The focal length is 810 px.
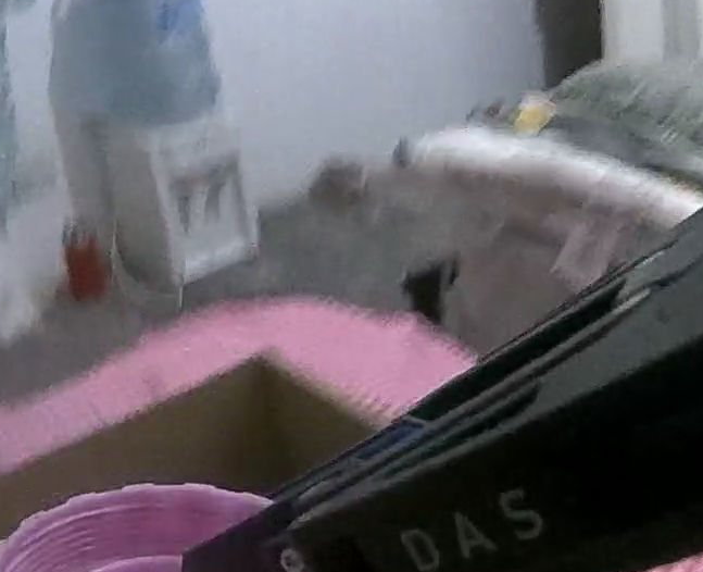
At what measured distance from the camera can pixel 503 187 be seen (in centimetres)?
85.2

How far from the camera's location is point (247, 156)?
2195mm

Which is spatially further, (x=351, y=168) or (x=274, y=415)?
(x=351, y=168)

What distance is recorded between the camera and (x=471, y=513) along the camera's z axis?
0.09m

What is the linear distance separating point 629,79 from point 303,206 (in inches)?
54.96

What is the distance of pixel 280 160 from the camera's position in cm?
226.9

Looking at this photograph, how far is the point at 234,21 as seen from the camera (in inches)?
81.13

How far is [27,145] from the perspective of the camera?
1819 millimetres

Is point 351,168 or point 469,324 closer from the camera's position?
point 469,324

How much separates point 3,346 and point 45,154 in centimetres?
49.2

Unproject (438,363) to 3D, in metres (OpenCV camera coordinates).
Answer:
(0.067, 0.058, 0.617)

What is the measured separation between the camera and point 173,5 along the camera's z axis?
1718mm

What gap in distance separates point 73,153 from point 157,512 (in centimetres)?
188.9

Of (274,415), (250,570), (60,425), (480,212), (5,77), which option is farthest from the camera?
(5,77)

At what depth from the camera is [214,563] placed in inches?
5.24

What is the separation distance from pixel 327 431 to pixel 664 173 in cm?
55.8

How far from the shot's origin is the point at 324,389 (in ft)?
1.29

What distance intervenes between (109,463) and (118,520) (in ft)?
0.79

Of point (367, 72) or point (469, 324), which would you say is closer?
point (469, 324)

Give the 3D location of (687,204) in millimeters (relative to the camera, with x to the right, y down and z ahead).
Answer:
(321, -84, 721)

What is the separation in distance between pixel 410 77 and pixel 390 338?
1.98 m

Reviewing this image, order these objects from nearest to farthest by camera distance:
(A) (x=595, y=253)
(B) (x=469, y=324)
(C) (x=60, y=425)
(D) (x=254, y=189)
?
(C) (x=60, y=425)
(A) (x=595, y=253)
(B) (x=469, y=324)
(D) (x=254, y=189)

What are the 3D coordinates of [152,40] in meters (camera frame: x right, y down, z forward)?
(-0.420, -0.559, 1.724)
